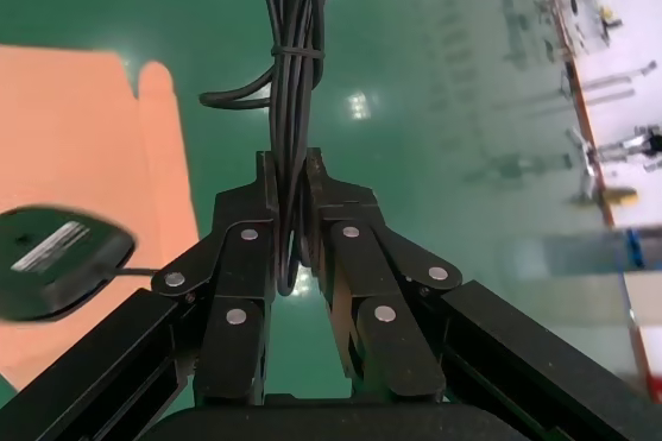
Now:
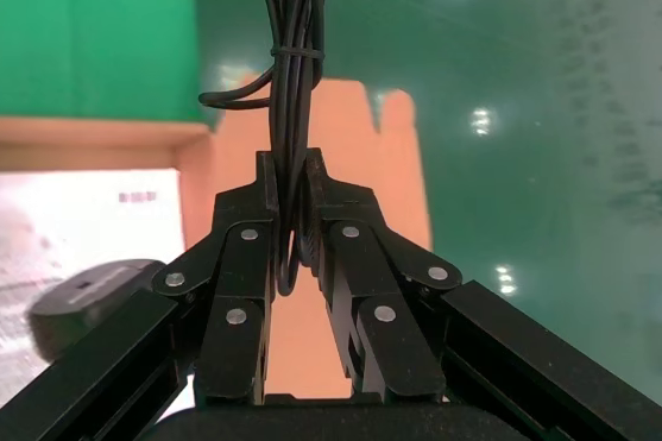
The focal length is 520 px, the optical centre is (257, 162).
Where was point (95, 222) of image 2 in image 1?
out of view
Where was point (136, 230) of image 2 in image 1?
out of view
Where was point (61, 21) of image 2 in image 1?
out of view
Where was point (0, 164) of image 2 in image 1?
out of view
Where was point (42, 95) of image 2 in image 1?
out of view
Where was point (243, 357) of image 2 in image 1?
on the gripper
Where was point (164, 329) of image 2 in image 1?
on the gripper
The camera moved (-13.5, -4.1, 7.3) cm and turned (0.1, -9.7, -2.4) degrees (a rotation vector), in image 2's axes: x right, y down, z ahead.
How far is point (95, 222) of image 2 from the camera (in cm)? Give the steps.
Same point in image 1: out of view, so can't triangulate
Estimated depth ≈ 37.3 cm
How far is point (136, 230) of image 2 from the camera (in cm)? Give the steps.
Same point in image 1: out of view, so can't triangulate
Estimated depth ≈ 39.0 cm
